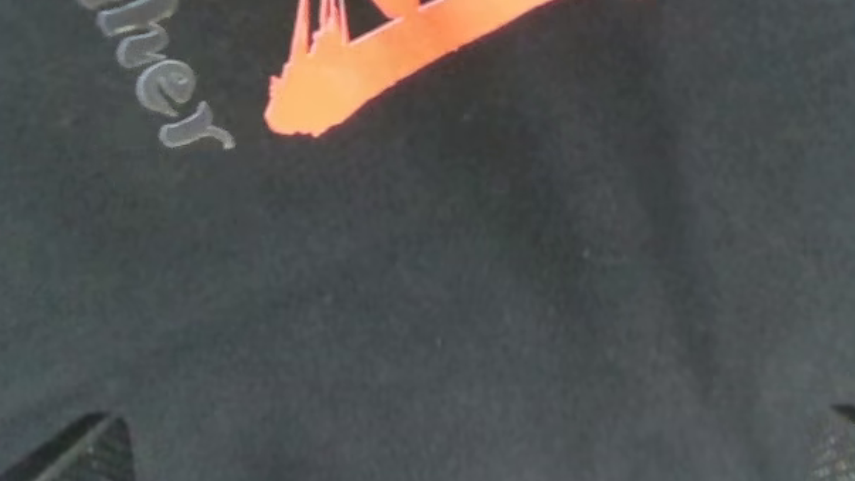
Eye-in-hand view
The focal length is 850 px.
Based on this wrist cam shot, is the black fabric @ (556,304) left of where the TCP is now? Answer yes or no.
No.
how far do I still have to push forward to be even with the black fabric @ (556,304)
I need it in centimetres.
2.8
